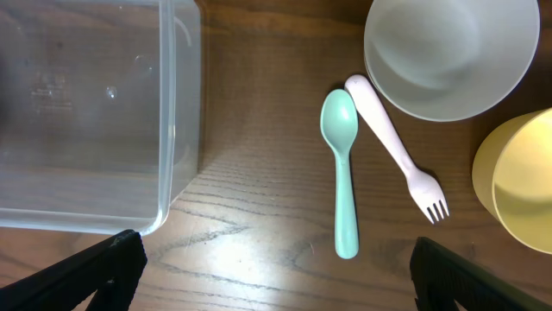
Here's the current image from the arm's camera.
* **the teal spoon near 342,174 L/R:** Right.
* **fingertip move to the white bowl near 448,52:** Right by 15.1 centimetres / up by 5.2 centimetres / forward by 18.5 centimetres.
* **the container near 185,113 camera depth:** 26.1 centimetres.
* **the pink fork near 397,147 separation from fingertips:** 20.0 centimetres.
* **the yellow cup near 517,182 distance from fingertips:** 27.3 centimetres.
